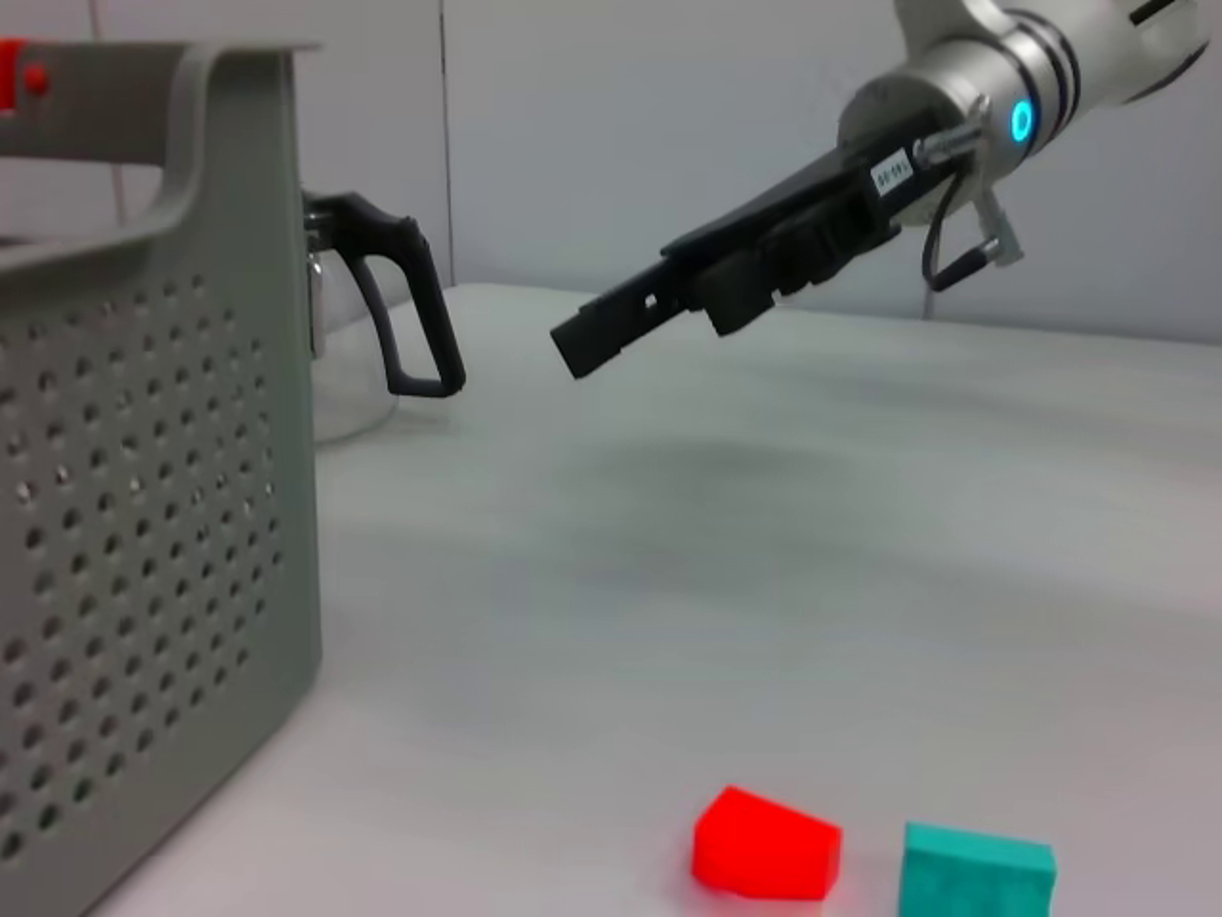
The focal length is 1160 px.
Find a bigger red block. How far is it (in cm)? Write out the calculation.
Location: (764, 845)
Endpoints: (693, 828), (836, 876)
Span in the image = √((836 - 693)² + (876 - 828)²) = 151 px
True span ≈ 3.6 cm
Distance from the camera = focal length × true span / span in the image = 1160 × 3.6 / 151 = 27.7 cm
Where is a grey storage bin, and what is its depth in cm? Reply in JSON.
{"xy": [134, 575], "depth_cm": 26.7}
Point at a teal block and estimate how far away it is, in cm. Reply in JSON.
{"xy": [978, 881], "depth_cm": 25.7}
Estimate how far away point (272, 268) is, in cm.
30.5
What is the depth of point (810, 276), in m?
0.328
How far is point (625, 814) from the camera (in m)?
0.316
